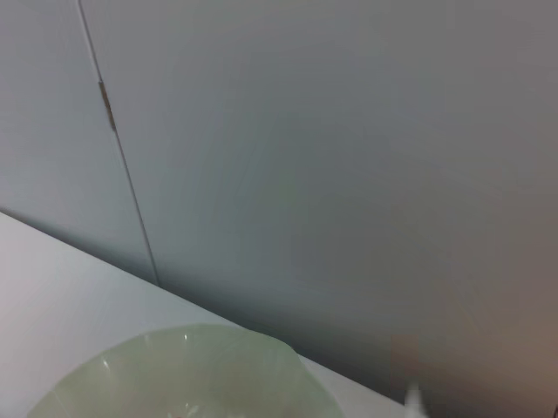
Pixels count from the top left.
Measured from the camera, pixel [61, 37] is 0.452 m away.
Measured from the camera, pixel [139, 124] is 0.457 m away.
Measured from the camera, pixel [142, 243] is 0.564 m away.
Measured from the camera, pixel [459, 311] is 0.368 m away.
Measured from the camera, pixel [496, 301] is 0.347 m away.
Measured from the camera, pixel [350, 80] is 0.318 m away.
